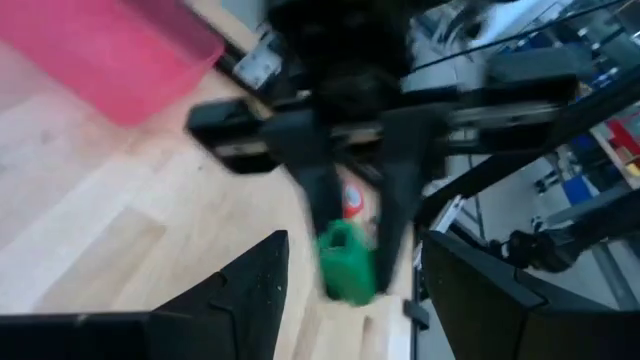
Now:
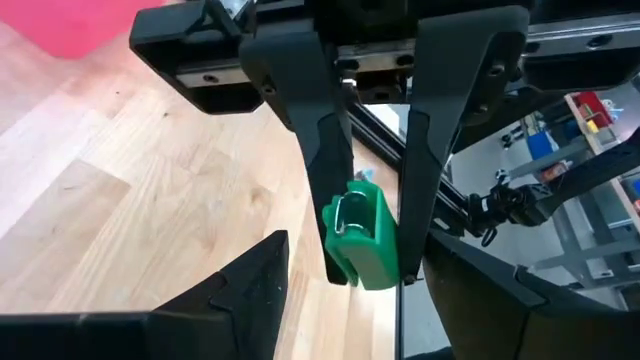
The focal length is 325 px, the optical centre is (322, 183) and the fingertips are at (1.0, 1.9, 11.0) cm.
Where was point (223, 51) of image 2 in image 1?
[248, 131]
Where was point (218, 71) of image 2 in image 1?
[244, 144]
